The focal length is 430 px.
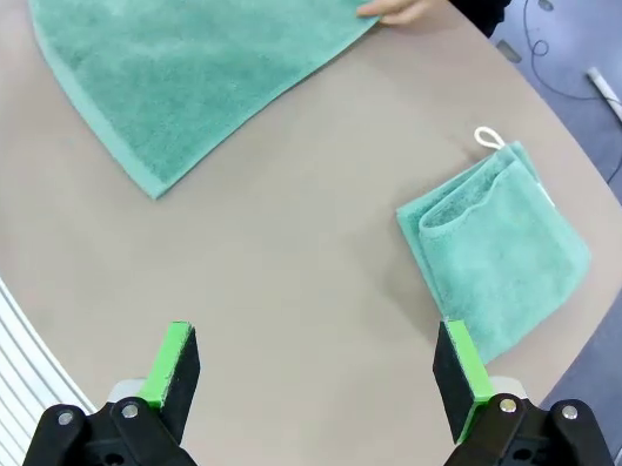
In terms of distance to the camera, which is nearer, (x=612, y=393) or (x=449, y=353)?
(x=449, y=353)

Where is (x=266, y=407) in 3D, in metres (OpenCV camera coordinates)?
(-0.042, 0.167, 0.381)

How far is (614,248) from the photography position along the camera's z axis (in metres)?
0.45

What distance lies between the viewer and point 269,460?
1.231 feet

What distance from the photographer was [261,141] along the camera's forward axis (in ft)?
1.34

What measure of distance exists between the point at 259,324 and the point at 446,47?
0.37m

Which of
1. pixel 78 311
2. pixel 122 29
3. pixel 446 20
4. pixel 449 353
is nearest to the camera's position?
pixel 449 353

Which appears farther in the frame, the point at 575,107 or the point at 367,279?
the point at 575,107

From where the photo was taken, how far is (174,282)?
15.17 inches

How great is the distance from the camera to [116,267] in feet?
1.25

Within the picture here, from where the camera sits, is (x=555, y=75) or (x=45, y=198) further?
(x=555, y=75)

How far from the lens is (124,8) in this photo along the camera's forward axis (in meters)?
0.41

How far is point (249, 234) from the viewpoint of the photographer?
0.40 m

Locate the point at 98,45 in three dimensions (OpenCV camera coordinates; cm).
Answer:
(-23.8, -21.0, 40.4)

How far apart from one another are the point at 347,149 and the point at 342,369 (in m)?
0.21

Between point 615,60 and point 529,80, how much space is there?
0.67 metres

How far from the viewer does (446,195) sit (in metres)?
0.41

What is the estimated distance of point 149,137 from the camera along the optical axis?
1.302ft

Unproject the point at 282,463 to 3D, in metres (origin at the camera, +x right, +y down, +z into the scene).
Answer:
(-0.027, 0.226, 0.376)

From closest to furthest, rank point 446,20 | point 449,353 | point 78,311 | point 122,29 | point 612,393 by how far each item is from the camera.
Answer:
point 449,353, point 78,311, point 122,29, point 446,20, point 612,393

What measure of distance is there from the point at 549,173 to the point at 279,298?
34.1 cm

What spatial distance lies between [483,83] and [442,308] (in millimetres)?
261

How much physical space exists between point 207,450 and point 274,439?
67 millimetres
